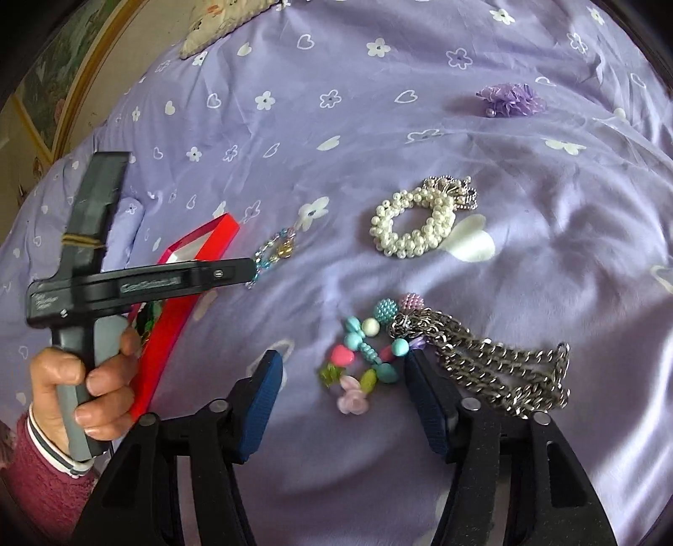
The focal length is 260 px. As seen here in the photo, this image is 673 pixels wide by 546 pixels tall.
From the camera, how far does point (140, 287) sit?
0.108 metres

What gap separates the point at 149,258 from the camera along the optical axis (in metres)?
0.503

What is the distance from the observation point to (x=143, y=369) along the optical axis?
19.1 cm

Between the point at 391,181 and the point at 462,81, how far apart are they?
275mm

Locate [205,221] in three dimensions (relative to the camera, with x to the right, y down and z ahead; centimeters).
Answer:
(-26.3, -13.0, 44.2)

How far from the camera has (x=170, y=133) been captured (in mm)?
467

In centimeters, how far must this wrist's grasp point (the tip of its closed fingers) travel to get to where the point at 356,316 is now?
2.8

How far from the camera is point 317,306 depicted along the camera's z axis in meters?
0.165

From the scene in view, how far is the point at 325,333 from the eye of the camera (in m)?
0.149

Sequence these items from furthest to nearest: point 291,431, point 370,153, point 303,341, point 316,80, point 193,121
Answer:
point 193,121 → point 316,80 → point 370,153 → point 303,341 → point 291,431

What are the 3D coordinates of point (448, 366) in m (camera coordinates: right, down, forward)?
(0.046, 0.034, 0.102)

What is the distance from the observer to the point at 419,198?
0.174 m

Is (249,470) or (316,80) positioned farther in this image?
(316,80)

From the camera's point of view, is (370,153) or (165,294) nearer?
(165,294)

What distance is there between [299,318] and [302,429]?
73 millimetres

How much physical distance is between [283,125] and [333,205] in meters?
0.326

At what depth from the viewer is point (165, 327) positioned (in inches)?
8.74

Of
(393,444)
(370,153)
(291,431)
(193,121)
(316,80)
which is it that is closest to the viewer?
(393,444)

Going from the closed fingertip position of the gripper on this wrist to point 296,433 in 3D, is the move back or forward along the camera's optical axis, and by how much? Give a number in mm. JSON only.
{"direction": "back", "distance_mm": 18}

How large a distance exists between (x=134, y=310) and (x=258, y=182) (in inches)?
12.24

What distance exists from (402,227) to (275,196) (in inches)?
8.11

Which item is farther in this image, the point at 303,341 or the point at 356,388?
the point at 303,341

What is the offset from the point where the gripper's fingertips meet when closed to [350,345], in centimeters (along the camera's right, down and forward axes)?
(0.4, -0.7, 0.1)

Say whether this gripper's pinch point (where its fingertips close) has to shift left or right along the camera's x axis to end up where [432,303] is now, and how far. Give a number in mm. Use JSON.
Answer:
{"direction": "right", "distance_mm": 46}

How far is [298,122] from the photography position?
1.325ft

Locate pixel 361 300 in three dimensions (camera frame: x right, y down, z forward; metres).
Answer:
(0.012, 0.007, 0.153)

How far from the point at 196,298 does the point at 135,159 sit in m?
0.658
